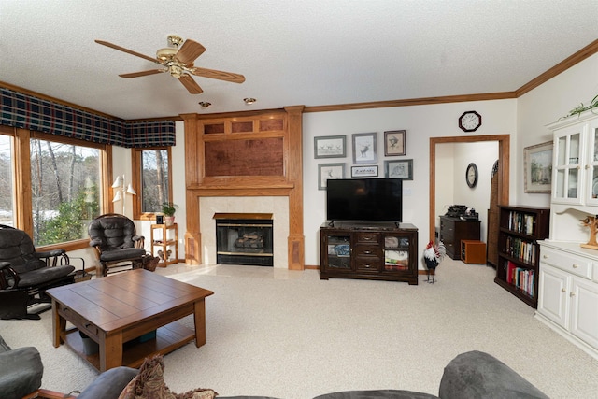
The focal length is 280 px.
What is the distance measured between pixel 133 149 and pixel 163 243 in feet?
6.26

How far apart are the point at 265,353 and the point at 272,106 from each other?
348cm

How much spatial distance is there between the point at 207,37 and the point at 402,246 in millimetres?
3314

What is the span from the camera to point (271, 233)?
469 centimetres

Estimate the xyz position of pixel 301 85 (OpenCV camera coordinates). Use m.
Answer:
(0.03, -1.45, 3.50)

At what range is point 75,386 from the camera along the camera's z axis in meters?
1.84

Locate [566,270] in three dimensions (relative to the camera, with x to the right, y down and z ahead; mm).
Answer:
(2355, 625, 2430)

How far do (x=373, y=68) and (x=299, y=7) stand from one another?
131cm

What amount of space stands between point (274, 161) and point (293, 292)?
215 cm

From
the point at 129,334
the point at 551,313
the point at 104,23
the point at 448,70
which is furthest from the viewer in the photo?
the point at 448,70

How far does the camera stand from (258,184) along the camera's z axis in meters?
4.62

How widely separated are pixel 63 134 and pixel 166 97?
64.4 inches

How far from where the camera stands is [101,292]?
230 centimetres

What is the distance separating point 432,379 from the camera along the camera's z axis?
1871 millimetres

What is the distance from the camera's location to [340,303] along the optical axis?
3.15 meters

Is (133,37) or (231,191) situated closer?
(133,37)

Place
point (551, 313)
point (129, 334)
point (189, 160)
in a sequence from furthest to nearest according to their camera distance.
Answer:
1. point (189, 160)
2. point (551, 313)
3. point (129, 334)

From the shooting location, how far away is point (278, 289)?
11.9 ft

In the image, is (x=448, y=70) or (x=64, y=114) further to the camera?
(x=64, y=114)

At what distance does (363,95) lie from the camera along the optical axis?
391 cm

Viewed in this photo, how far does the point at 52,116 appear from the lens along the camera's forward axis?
3848 millimetres

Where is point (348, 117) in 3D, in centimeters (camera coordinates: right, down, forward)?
(77, -129, 435)

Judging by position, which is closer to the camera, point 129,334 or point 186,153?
point 129,334
